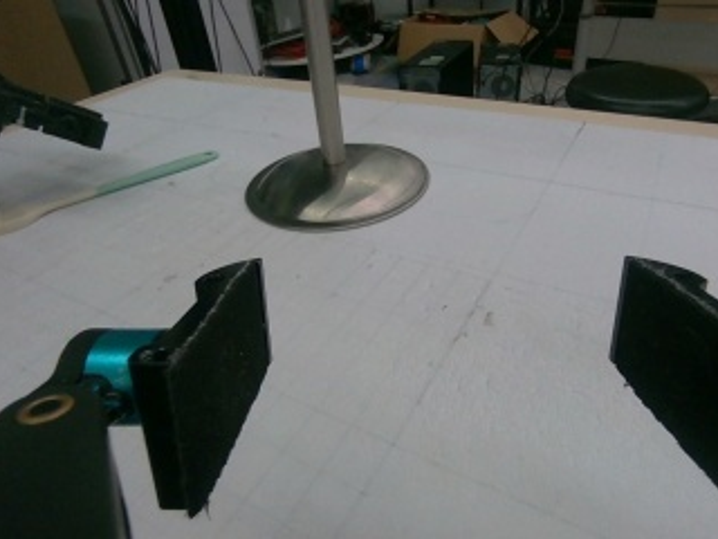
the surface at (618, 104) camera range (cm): 104.4
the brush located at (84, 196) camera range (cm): 42.8
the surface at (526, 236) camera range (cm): 31.1
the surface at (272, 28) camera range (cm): 314.9
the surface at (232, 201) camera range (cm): 39.5
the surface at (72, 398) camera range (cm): 6.3
